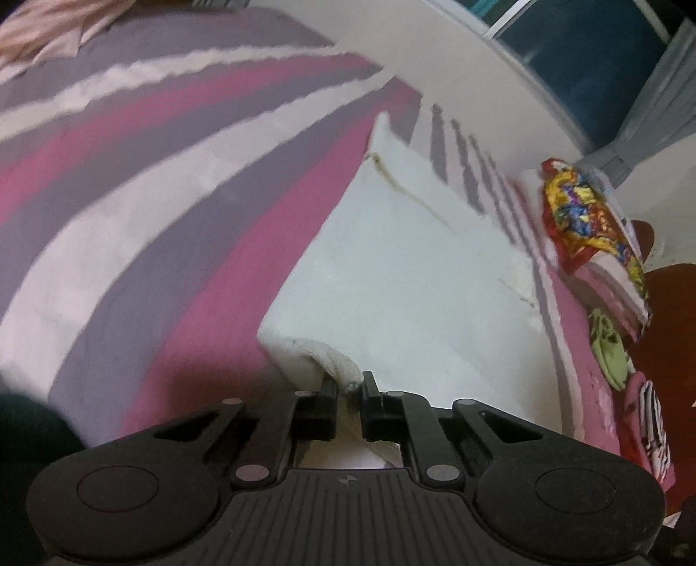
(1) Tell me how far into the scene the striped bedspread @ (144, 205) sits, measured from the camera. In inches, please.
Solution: 7.3
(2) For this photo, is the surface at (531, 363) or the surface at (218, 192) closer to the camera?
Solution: surface at (218, 192)
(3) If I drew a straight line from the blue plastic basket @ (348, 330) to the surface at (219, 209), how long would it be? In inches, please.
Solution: no blue plastic basket in this image
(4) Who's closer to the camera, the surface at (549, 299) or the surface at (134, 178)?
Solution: surface at (134, 178)
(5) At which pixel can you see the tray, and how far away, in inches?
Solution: not in view
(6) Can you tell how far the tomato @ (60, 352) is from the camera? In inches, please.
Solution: not in this picture
